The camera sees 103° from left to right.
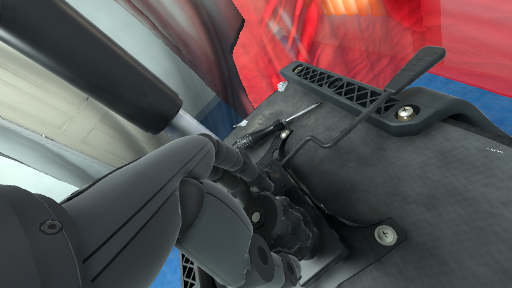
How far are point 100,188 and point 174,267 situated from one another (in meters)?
1.762

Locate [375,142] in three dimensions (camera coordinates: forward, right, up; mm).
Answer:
(246, 144, 2)

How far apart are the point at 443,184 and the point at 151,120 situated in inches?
10.15

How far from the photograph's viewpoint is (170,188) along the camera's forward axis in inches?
2.95

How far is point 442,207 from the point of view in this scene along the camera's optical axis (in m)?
0.178

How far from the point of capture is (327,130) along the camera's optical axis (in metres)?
0.300

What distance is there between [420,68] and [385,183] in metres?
0.122

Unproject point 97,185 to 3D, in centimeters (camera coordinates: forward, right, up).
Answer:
(6.9, -5.3, -1.4)

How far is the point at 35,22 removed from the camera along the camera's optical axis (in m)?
0.110

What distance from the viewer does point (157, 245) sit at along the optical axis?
6.1cm

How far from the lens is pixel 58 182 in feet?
7.798

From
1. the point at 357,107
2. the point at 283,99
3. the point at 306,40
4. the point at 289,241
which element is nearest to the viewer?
the point at 289,241

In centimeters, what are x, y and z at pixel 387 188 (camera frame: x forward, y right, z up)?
(21.2, 13.7, -4.6)

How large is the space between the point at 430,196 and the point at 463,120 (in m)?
0.099

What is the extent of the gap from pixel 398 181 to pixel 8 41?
0.315m

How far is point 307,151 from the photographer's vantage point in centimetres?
30.2

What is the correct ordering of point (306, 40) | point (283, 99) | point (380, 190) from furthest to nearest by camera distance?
point (306, 40), point (283, 99), point (380, 190)

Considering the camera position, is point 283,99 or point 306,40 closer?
point 283,99

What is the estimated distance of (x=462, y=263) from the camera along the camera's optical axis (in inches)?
6.10

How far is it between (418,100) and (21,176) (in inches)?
133.37

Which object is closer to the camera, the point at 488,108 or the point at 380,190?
the point at 380,190

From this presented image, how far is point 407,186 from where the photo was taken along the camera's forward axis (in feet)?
0.664

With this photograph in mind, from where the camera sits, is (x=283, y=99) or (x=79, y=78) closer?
(x=79, y=78)
